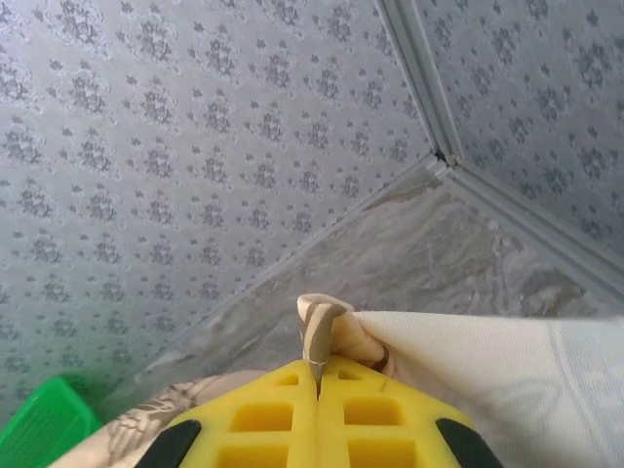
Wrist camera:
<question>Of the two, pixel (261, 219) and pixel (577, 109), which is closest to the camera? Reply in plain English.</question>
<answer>Pixel (577, 109) sits closer.</answer>
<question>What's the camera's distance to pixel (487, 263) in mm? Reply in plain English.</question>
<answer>Close to 535 millimetres.</answer>
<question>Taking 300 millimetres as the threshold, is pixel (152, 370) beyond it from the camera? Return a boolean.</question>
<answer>true</answer>
